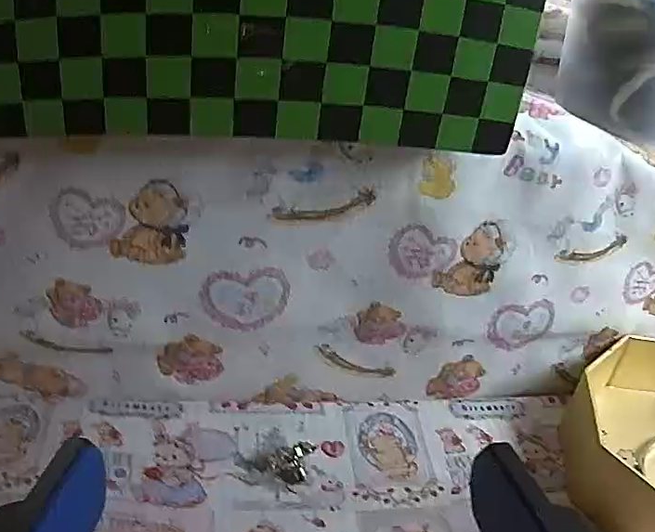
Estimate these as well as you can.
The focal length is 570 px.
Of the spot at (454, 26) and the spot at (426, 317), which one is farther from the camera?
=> spot at (426, 317)
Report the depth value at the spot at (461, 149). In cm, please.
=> 18.3
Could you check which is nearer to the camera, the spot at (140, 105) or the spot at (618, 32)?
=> spot at (140, 105)
